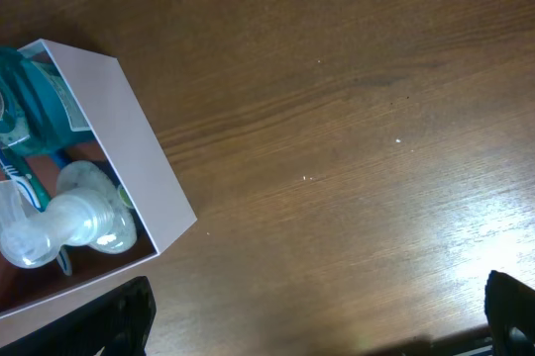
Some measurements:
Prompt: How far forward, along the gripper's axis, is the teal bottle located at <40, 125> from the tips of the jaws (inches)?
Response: 5.9 inches

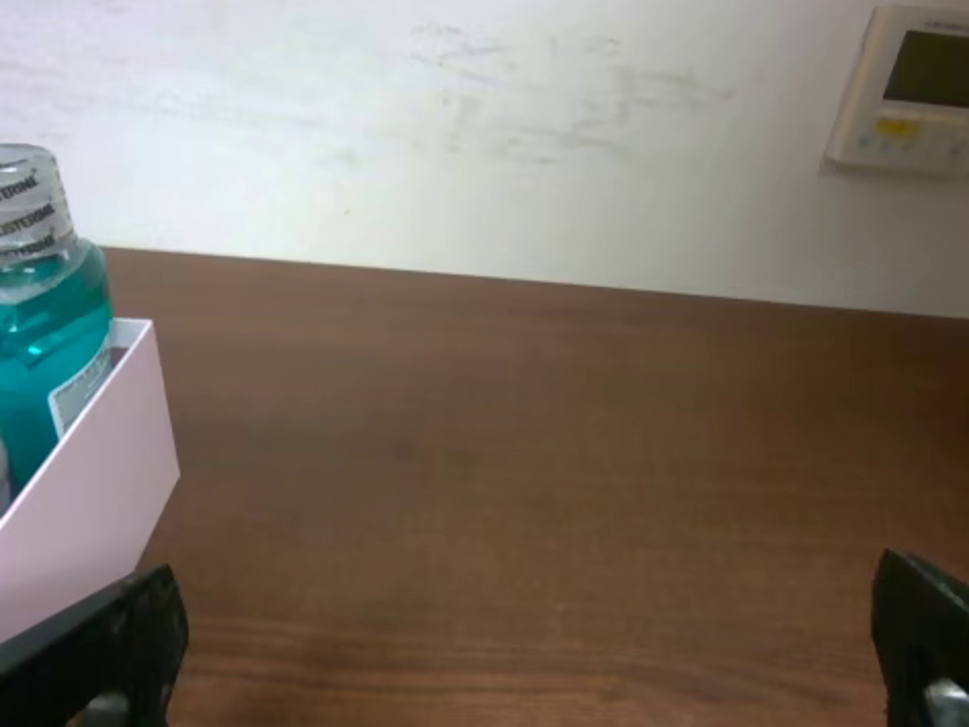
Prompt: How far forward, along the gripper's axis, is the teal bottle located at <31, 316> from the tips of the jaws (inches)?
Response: 5.7 inches

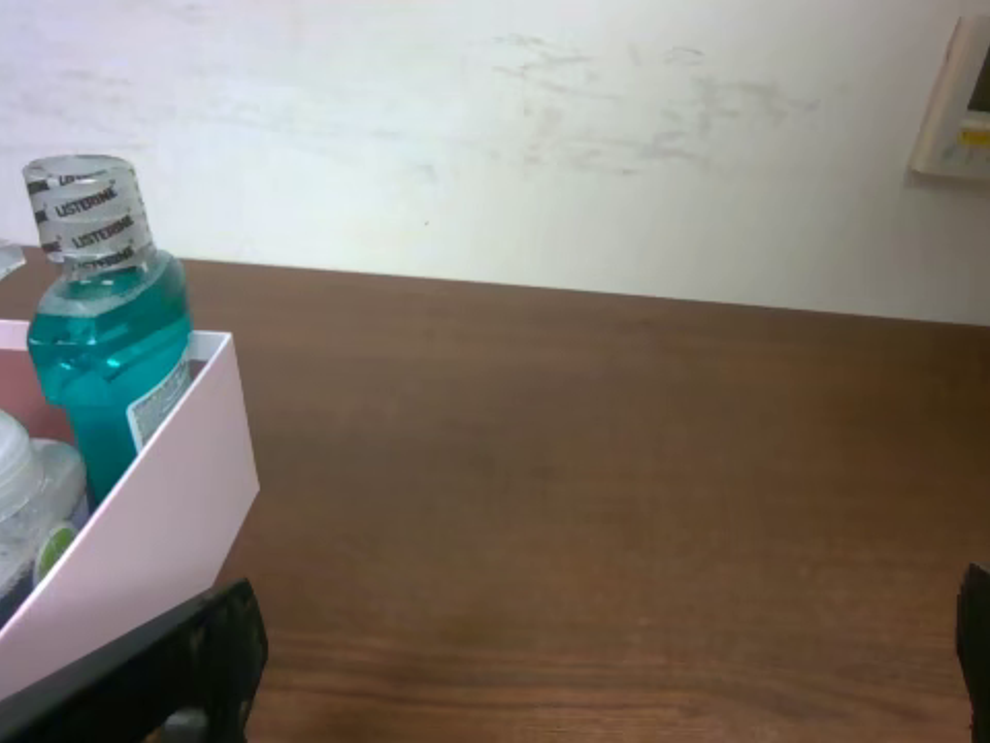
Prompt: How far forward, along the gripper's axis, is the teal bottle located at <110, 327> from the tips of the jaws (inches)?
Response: 5.7 inches

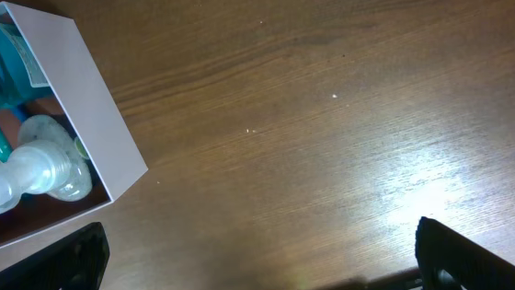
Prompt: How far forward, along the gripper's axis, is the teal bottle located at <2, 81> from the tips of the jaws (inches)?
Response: 5.9 inches

